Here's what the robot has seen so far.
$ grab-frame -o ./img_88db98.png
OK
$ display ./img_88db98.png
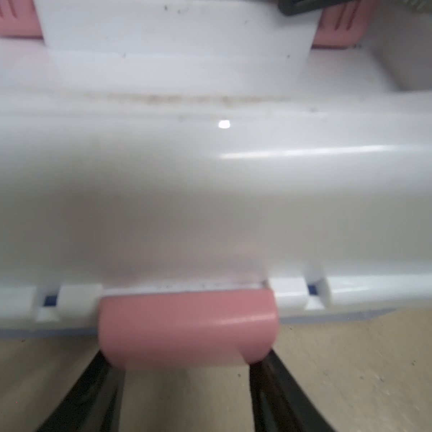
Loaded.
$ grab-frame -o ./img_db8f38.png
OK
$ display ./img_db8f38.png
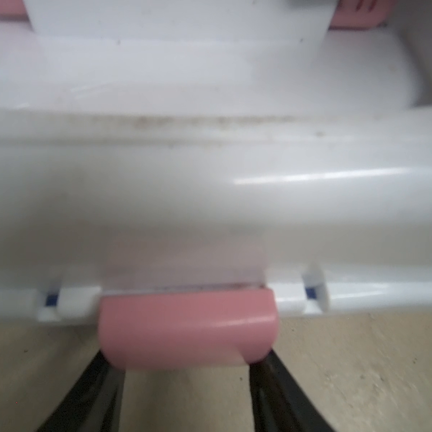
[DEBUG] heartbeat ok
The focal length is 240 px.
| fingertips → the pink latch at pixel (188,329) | 1.5 inches. |
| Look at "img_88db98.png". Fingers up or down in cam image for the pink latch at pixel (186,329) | Up. |
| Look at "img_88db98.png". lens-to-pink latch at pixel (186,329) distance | 2.5 inches. |
